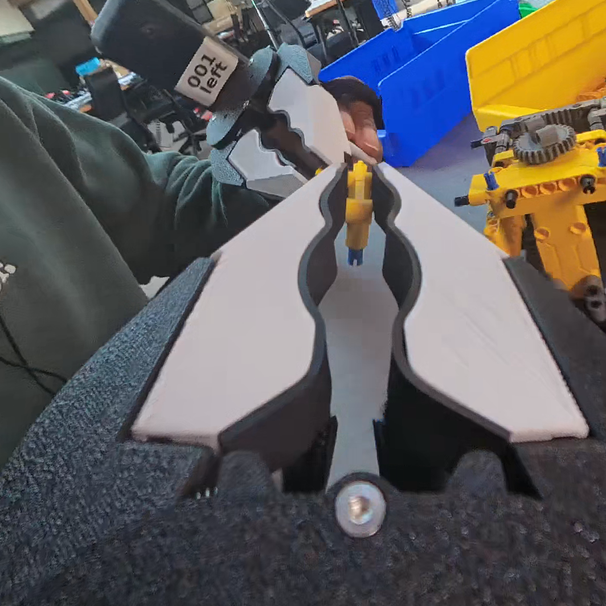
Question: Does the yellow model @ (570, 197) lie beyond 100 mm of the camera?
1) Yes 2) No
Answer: 1

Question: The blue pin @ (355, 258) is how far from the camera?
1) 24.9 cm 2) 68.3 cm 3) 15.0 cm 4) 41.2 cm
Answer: 3

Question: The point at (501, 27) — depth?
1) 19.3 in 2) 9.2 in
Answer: 1

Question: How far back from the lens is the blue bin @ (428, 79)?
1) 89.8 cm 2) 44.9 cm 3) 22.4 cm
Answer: 2

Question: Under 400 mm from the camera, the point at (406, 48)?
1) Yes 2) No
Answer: 2

